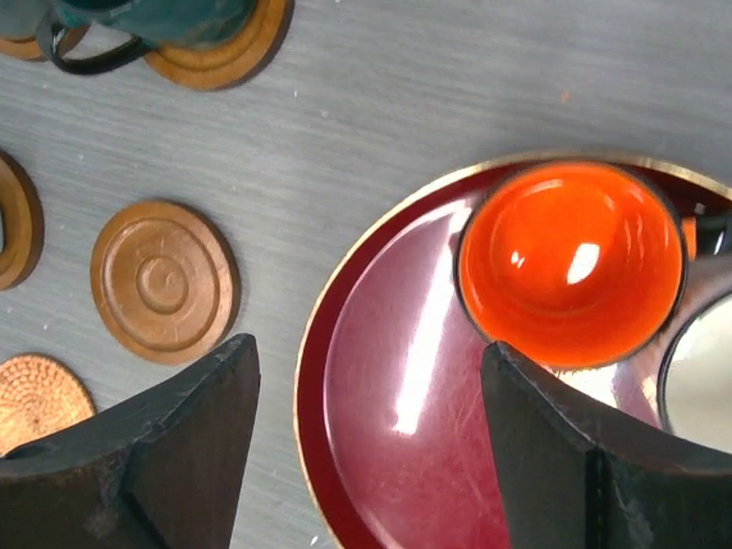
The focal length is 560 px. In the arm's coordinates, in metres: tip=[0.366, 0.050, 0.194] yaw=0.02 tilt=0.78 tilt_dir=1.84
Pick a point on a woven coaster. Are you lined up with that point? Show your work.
Woven coaster: pixel (37, 402)
Spot straight below the gripper: (446, 276)
Error right in the picture ≈ -0.308 m
Error up in the picture ≈ -0.106 m
Picture right, in the arm's axes = (cos(yaw), sin(yaw)) = (cos(0.02), sin(0.02)) = (1.000, 0.020)
Picture up, in the arm's axes = (-sin(yaw), cos(yaw)) = (-0.020, 1.000)
Move = error right * picture right + error up * picture up = -0.308 * (1.000, 0.020) + (-0.106) * (-0.020, 1.000) = (-0.306, -0.112) m
Goal = tip + move = (0.366, 0.050) + (-0.306, -0.112) = (0.060, -0.062) m
Distance to move = sqrt((-0.306)^2 + (-0.112)^2) = 0.326 m
Lined up (within 0.02 m)? 0.326 >= 0.02, so no
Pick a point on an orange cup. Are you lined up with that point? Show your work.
Orange cup: pixel (580, 243)
Spot straight below the gripper: (446, 276)
Error right in the picture ≈ 0.072 m
Error up in the picture ≈ 0.021 m
Picture right, in the arm's axes = (cos(yaw), sin(yaw)) = (cos(0.02), sin(0.02)) = (1.000, 0.020)
Picture up, in the arm's axes = (-sin(yaw), cos(yaw)) = (-0.020, 1.000)
Move = error right * picture right + error up * picture up = 0.072 * (1.000, 0.020) + 0.021 * (-0.020, 1.000) = (0.072, 0.022) m
Goal = tip + move = (0.366, 0.050) + (0.072, 0.022) = (0.438, 0.072) m
Distance to move = sqrt(0.072^2 + 0.022^2) = 0.075 m
Lined up (within 0.02 m)? 0.075 >= 0.02, so no
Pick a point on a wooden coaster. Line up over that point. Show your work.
Wooden coaster: pixel (165, 278)
Spot straight below the gripper: (446, 276)
Error right in the picture ≈ -0.186 m
Error up in the picture ≈ -0.007 m
Picture right, in the arm's axes = (cos(yaw), sin(yaw)) = (cos(0.02), sin(0.02)) = (1.000, 0.020)
Picture up, in the arm's axes = (-sin(yaw), cos(yaw)) = (-0.020, 1.000)
Move = error right * picture right + error up * picture up = -0.186 * (1.000, 0.020) + (-0.007) * (-0.020, 1.000) = (-0.186, -0.011) m
Goal = tip + move = (0.366, 0.050) + (-0.186, -0.011) = (0.180, 0.039) m
Distance to move = sqrt((-0.186)^2 + (-0.011)^2) = 0.186 m
Lined up before the move (within 0.02 m)? 0.186 >= 0.02, so no
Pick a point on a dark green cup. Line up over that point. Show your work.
Dark green cup: pixel (181, 7)
Spot straight below the gripper: (446, 276)
Error right in the picture ≈ -0.121 m
Error up in the picture ≈ 0.134 m
Picture right, in the arm's axes = (cos(yaw), sin(yaw)) = (cos(0.02), sin(0.02)) = (1.000, 0.020)
Picture up, in the arm's axes = (-sin(yaw), cos(yaw)) = (-0.020, 1.000)
Move = error right * picture right + error up * picture up = -0.121 * (1.000, 0.020) + 0.134 * (-0.020, 1.000) = (-0.124, 0.132) m
Goal = tip + move = (0.366, 0.050) + (-0.124, 0.132) = (0.242, 0.182) m
Distance to move = sqrt((-0.124)^2 + 0.132^2) = 0.181 m
Lined up before the move (within 0.02 m)? 0.181 >= 0.02, so no
